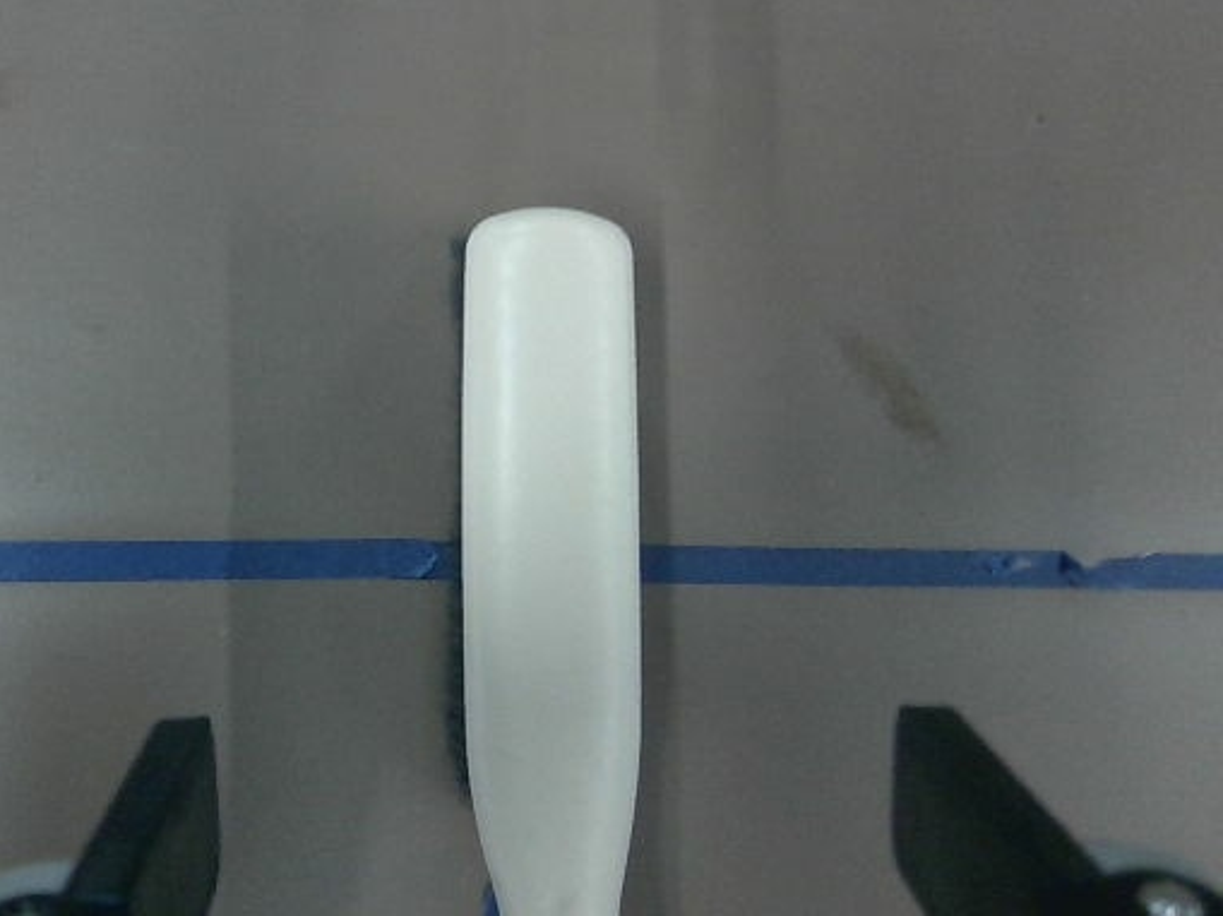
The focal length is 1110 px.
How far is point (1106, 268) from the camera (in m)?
0.316
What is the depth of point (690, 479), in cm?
29.7
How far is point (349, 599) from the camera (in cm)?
28.5
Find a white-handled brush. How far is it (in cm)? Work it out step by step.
Location: (546, 470)
Edges: (462, 563), (637, 561)
Span in the image = sqrt((637 - 462)^2 + (563 - 561)^2) = 175 px
Actual span: about 3.8 cm
Distance from the camera = focal length * actual span / span in the image = 1110 * 3.8 / 175 = 24.1 cm
